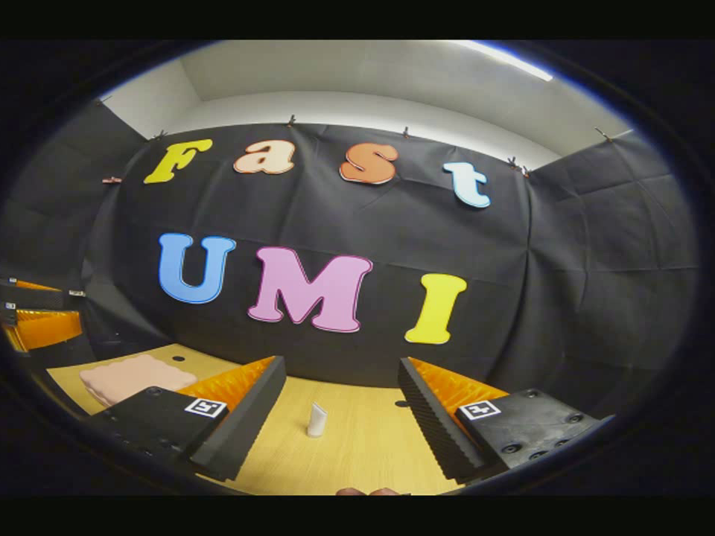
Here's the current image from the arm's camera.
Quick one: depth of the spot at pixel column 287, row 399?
I'd estimate 59.1 centimeters.
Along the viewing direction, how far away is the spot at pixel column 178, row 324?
It's roughly 69.3 centimeters from the lens.
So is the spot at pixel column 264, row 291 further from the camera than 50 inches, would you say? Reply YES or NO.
NO
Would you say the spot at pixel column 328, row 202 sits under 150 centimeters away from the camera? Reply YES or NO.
YES
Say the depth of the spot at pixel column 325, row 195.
The camera is 74.8 centimeters from the spot at pixel column 325, row 195.
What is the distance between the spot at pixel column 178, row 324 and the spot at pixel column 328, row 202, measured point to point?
Estimated: 84.5 centimeters.
